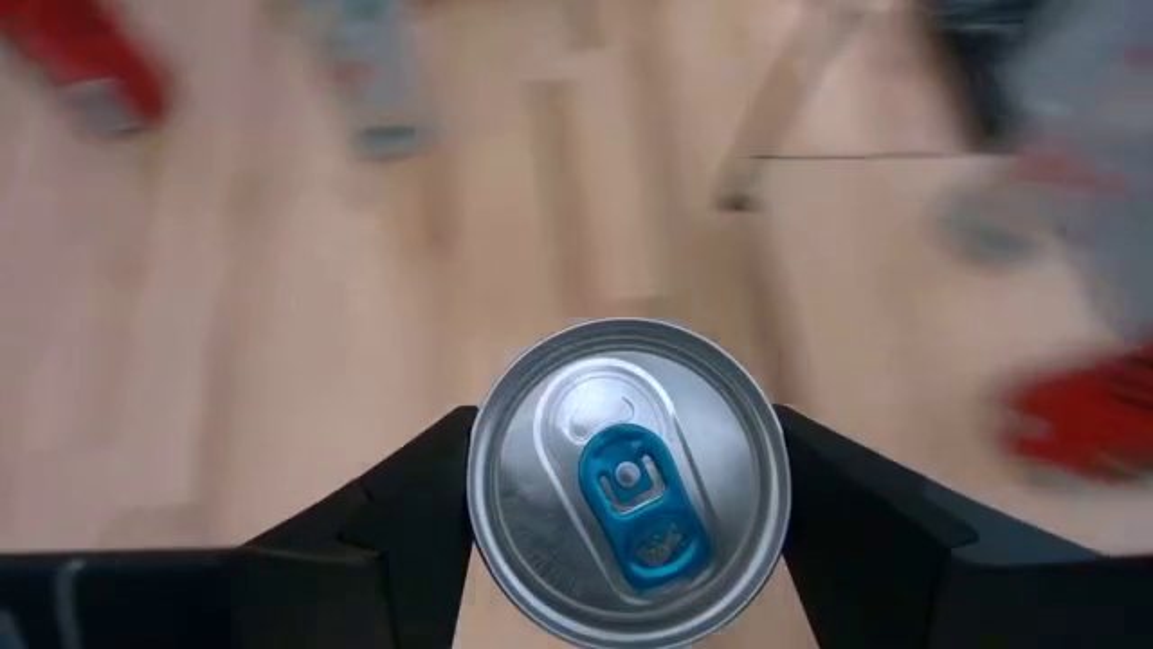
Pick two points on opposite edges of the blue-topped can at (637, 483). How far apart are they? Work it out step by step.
Real size ≈ 4.9 cm
Opposite edges: (469, 483), (788, 483)
Size in the image = 788 - 469 = 319 px
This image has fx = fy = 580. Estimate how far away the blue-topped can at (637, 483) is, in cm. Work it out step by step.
Depth = focal length · real size / size in the image = 580 · 4.9 / 319 = 8.9 cm
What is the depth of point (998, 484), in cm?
29.7
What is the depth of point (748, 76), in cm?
44.0
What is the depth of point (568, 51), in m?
0.433
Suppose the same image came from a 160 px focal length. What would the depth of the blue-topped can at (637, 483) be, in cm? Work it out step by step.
Depth = focal length · real size / size in the image = 160 · 4.9 / 319 = 2.5 cm
